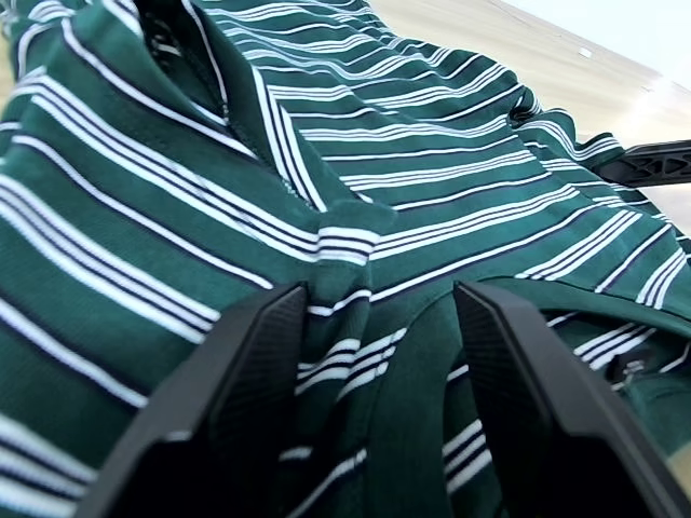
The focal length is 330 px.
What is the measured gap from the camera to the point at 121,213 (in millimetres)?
100

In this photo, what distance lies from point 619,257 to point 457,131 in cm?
11.8

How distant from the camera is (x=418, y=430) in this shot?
3.83 inches

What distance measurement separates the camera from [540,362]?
0.061 m

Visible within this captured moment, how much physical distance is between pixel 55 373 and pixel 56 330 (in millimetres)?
11

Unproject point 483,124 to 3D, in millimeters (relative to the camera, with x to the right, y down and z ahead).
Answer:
(88, -103, 223)

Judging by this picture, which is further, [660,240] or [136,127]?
[660,240]

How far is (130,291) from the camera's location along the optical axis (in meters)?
0.092

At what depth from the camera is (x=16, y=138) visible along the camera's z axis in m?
0.094

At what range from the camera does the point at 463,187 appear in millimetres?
171

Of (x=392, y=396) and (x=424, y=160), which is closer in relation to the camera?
(x=392, y=396)

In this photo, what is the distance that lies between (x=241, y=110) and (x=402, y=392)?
11.7cm

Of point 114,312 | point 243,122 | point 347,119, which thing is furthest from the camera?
point 347,119

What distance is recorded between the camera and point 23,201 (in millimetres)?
88

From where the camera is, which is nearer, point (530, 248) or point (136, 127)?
point (136, 127)

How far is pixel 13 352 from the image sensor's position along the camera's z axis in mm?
76

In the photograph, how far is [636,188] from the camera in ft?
0.846

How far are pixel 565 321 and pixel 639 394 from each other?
3.9cm

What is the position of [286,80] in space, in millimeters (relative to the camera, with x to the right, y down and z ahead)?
(-36, -107, 180)

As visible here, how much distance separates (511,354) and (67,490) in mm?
104

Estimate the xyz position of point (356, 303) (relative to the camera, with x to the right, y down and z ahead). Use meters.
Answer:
(0.001, 0.009, 0.107)

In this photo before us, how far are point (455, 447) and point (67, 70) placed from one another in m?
0.170

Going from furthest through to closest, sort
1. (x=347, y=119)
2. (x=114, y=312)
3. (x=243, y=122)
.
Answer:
(x=347, y=119)
(x=243, y=122)
(x=114, y=312)
